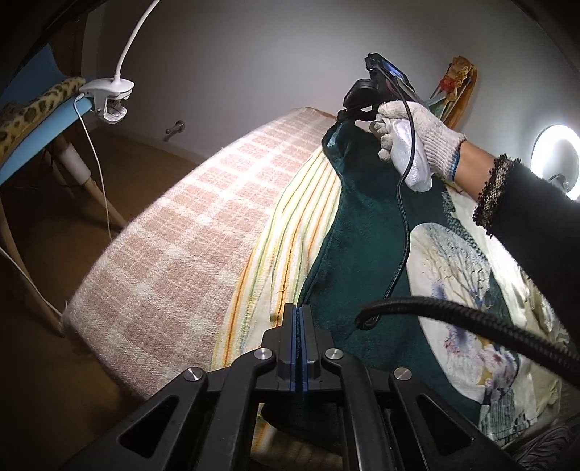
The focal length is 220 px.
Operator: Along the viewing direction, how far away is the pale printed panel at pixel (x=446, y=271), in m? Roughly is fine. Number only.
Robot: 0.23
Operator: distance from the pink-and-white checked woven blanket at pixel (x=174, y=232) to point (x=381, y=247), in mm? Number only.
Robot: 191
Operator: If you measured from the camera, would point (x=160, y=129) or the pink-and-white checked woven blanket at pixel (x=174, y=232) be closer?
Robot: pink-and-white checked woven blanket at pixel (x=174, y=232)
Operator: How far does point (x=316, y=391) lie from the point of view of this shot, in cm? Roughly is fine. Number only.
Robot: 6
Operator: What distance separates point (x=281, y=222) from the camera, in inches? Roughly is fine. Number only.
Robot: 8
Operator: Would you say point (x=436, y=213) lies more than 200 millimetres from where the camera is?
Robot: yes
